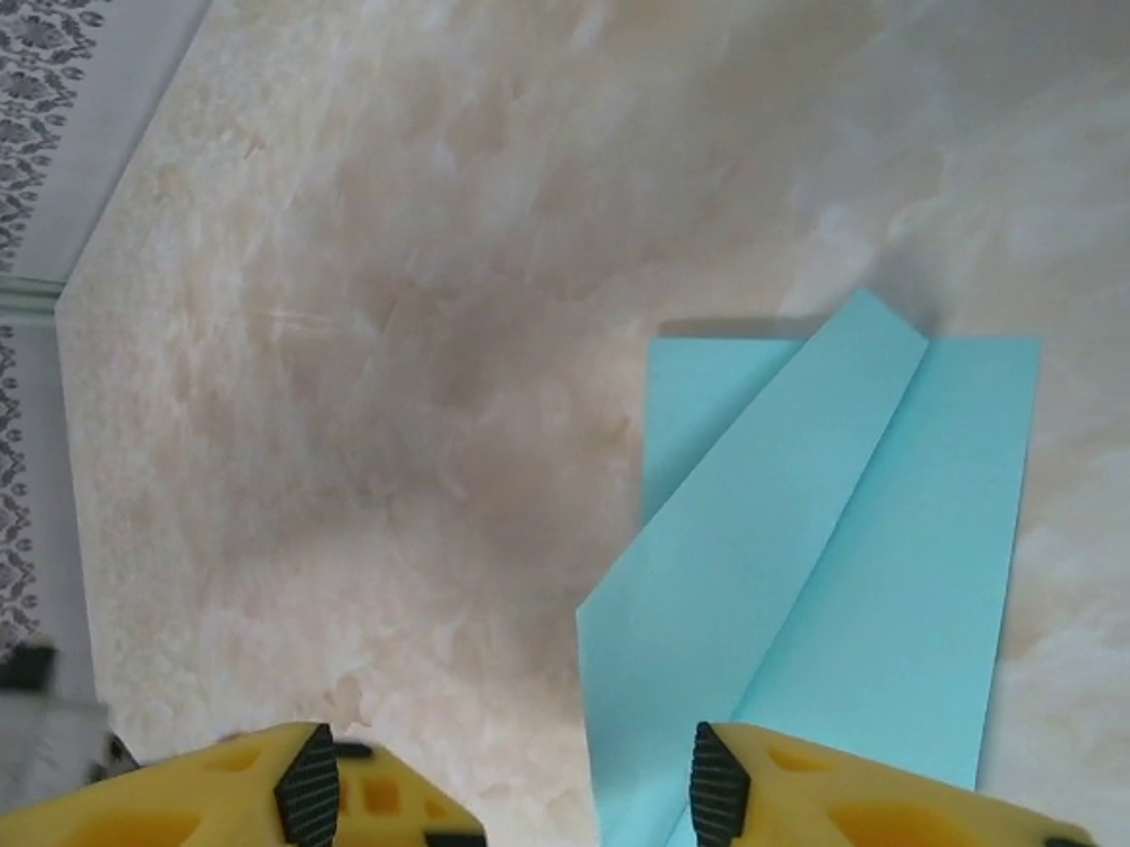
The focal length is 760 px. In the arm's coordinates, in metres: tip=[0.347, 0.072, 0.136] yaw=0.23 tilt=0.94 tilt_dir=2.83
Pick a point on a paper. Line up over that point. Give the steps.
Paper: pixel (809, 584)
Going straight down, the gripper lands at: (924, 613)
Offset right in the picture ~ -0.028 m
Offset up in the picture ~ 0.003 m
Picture right, in the arm's axes = (cos(yaw), sin(yaw)) = (cos(0.23), sin(0.23)) = (0.974, 0.228)
Picture up, in the arm's axes = (-sin(yaw), cos(yaw)) = (-0.228, 0.974)
Move = offset right * picture right + offset up * picture up = -0.028 * (0.974, 0.228) + 0.003 * (-0.228, 0.974) = (-0.028, -0.003) m
Goal = tip + move = (0.347, 0.072) + (-0.028, -0.003) = (0.319, 0.069) m
Distance to move = sqrt((-0.028)**2 + (-0.003)**2) = 0.028 m
Lined up already (within 0.02 m)? 0.028 >= 0.02, so no
